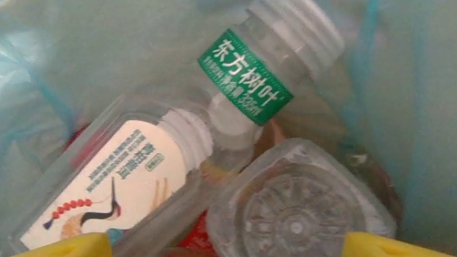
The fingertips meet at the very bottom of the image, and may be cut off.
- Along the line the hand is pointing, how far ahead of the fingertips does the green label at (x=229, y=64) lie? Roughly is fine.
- 7cm
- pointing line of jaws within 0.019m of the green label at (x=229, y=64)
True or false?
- false
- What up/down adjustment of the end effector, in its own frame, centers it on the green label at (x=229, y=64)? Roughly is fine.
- up: 3cm
